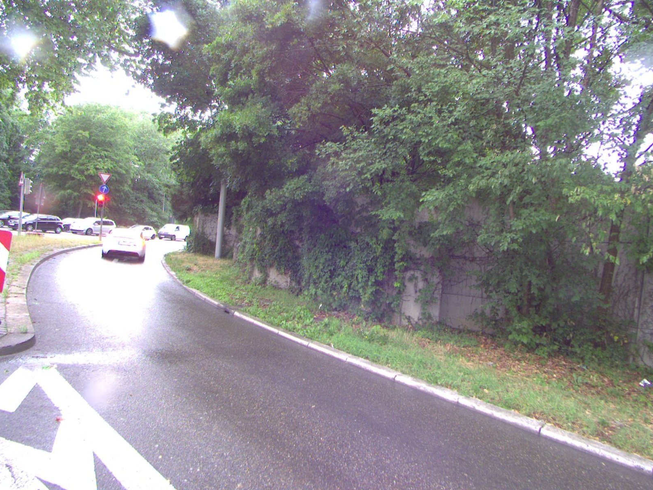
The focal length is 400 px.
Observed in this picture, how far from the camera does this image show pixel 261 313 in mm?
9485

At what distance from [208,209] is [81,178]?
121 feet

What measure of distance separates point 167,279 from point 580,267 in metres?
12.7

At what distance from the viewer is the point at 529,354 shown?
7.45 metres

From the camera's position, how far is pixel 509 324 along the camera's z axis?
8.35 meters

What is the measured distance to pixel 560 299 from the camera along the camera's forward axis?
25.7 ft

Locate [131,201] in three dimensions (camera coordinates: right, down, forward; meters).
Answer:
(-29.42, -6.37, 61.30)

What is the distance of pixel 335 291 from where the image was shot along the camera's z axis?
34.0 ft

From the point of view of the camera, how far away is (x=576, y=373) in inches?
252

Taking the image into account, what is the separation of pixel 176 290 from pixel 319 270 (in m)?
5.13

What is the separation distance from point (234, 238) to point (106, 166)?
3878 centimetres

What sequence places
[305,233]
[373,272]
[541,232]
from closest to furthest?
[541,232] < [373,272] < [305,233]

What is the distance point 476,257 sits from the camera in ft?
33.0

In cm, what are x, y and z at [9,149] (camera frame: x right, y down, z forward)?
(-4398, -1277, 5666)

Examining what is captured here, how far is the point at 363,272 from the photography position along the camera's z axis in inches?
354

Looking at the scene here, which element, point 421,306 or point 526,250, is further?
point 421,306

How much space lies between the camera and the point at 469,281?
10090 mm

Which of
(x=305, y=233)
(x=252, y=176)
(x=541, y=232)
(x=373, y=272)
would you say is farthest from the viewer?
(x=305, y=233)

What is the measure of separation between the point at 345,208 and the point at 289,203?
1346 mm

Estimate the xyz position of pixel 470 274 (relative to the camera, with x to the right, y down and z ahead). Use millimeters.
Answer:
(2930, 574, 8158)

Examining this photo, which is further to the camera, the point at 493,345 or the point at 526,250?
the point at 493,345

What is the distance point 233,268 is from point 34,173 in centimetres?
5114

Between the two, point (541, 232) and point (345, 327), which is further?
point (345, 327)
